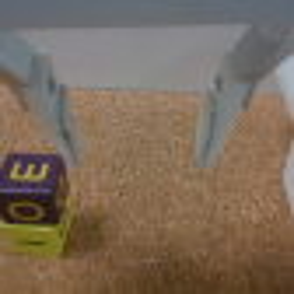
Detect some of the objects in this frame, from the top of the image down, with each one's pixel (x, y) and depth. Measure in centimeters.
1. purple letter block: [33, 187]; 22.2 cm
2. yellow letter block: [29, 239]; 25.3 cm

